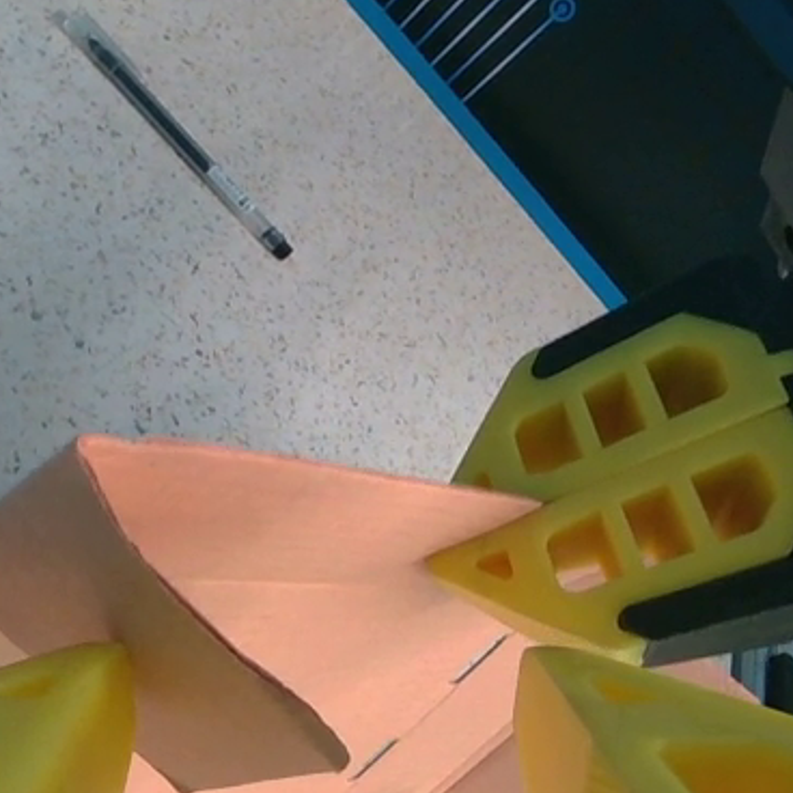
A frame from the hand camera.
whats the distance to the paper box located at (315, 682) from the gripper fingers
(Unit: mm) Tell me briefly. Close to 87 millimeters.
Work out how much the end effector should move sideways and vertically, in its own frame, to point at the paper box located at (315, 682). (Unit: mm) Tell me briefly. You'd move 2 millimeters to the left and 63 millimeters down.
